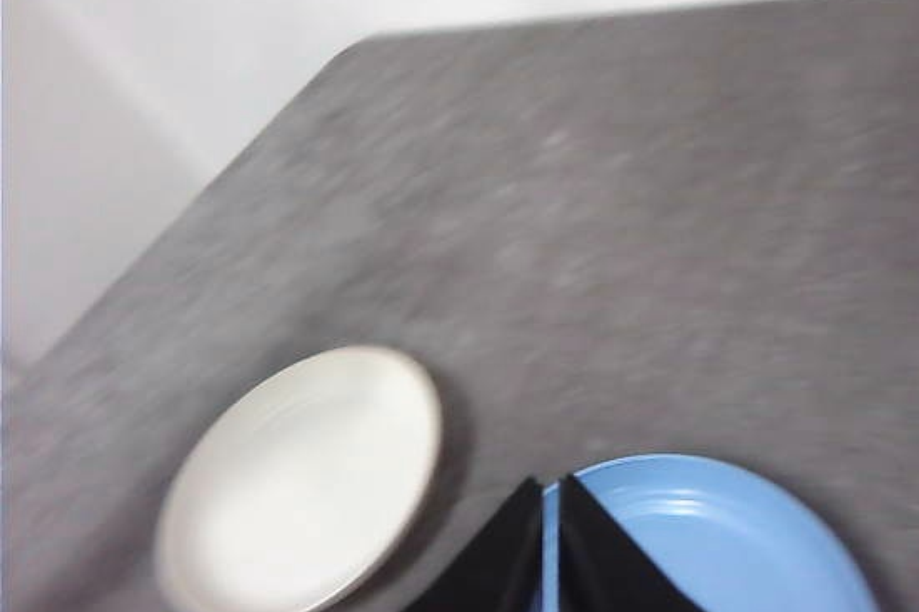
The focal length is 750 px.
[request] Does dragging the white plate seen at (302, 489) rightward take it away from the middle of the image?
A: yes
B: no
[reply] B: no
[request] Is it false that the white plate seen at (302, 489) sits left of the photo's centre?
A: no
B: yes
[reply] A: no
[request] Which vertical edge of the frame is not the closest one to the blue plate seen at (731, 539), right or left?
A: right
B: left
[reply] B: left
